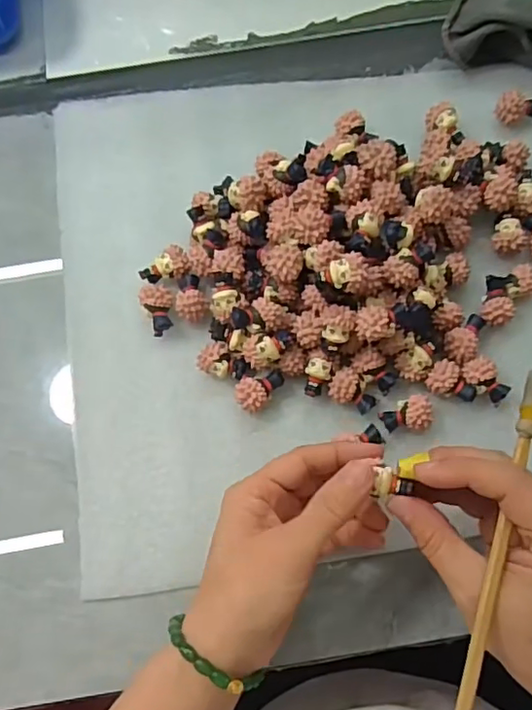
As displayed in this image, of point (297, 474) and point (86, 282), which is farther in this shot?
point (86, 282)

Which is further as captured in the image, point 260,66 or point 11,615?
point 260,66

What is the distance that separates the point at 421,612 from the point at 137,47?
0.440 metres

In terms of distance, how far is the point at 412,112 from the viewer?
41.9 centimetres

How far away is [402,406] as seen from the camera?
0.335 m

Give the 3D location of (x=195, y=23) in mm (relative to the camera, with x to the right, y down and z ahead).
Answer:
(-52, -245, 463)

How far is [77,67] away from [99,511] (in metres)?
0.329

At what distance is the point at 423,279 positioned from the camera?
0.341 meters

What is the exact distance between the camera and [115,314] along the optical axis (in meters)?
0.383

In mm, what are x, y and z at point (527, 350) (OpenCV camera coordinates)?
(160, -2, 351)

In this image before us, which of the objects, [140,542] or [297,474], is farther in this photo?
[140,542]

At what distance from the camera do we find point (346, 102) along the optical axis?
431mm

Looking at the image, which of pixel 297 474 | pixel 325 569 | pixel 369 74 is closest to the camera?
pixel 297 474

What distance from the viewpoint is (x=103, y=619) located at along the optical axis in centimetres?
32.4

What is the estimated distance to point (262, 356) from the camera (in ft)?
1.105

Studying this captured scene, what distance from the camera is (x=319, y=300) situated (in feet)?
1.109

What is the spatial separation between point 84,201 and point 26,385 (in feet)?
0.431

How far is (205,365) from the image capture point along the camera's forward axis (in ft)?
1.147

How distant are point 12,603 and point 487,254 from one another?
358mm

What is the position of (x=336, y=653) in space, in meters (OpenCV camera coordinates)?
(0.039, 0.166, 0.311)

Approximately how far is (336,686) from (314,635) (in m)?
0.117

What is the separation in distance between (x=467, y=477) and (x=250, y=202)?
20.7 centimetres

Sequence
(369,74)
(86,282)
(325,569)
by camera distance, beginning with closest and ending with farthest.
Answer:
(325,569) < (86,282) < (369,74)
